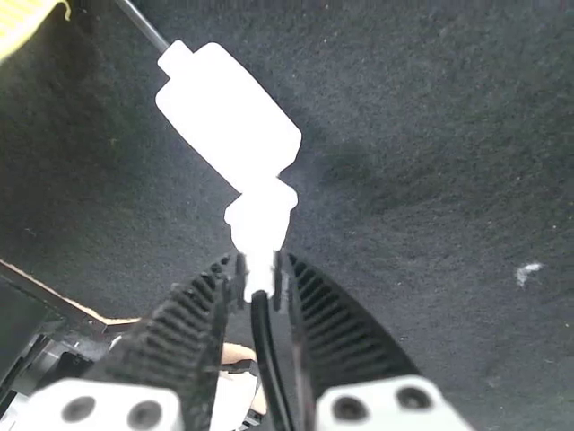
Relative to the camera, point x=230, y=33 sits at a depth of 141mm.
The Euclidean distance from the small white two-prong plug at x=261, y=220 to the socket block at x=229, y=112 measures 40mm.
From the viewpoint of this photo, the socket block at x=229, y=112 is 141mm away.
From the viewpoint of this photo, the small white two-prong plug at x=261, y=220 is 133mm away.
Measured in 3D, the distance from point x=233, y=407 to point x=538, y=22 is 264mm.
